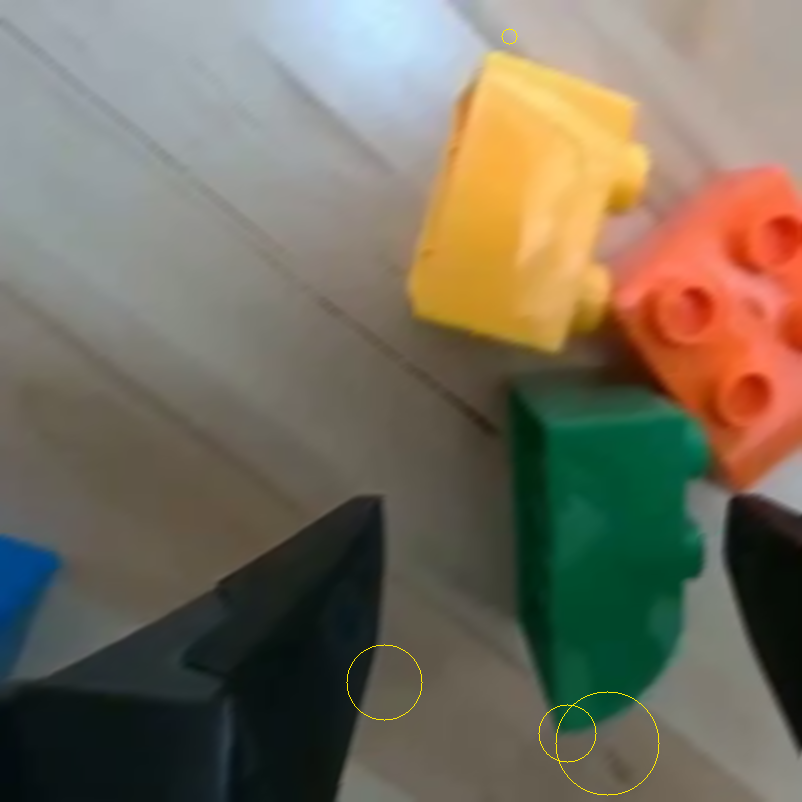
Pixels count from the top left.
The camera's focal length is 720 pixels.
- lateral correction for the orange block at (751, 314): 2.6 cm right
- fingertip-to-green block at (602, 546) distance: 1.1 cm
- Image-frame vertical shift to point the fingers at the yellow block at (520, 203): up
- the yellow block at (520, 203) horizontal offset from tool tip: 0.8 cm left
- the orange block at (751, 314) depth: 10.6 cm
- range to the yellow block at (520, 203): 8.7 cm
